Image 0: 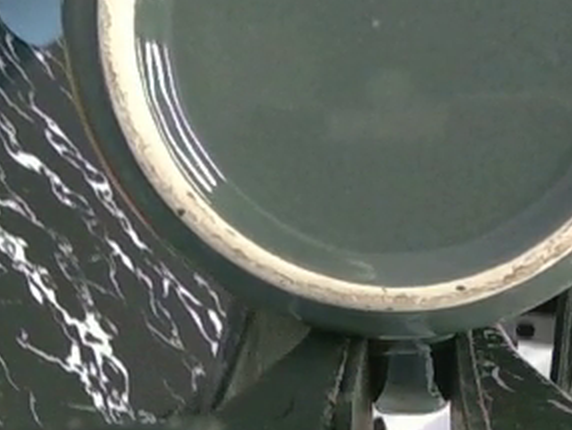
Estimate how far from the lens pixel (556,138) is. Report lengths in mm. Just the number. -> 97
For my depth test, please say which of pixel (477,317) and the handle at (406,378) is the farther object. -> handle at (406,378)
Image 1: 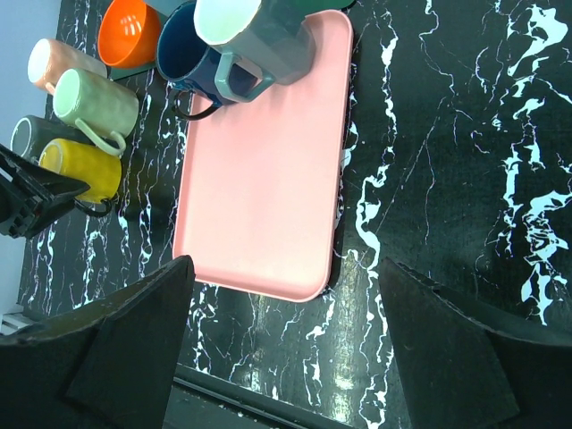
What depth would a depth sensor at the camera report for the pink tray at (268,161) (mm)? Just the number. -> 398
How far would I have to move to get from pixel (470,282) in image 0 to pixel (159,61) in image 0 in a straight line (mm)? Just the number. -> 49
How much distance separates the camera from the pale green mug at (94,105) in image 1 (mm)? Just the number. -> 490
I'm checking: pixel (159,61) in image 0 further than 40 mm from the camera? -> yes
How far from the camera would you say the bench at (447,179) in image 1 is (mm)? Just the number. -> 299
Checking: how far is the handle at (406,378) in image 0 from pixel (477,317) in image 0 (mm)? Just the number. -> 25
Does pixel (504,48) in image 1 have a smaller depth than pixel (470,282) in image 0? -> no
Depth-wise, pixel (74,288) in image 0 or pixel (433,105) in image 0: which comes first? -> pixel (433,105) in image 0
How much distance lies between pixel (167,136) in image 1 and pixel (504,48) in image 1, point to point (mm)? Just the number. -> 414
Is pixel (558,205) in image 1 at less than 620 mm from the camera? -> yes
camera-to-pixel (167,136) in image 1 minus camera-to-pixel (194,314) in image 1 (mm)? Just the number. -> 66
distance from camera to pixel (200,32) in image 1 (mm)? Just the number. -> 314
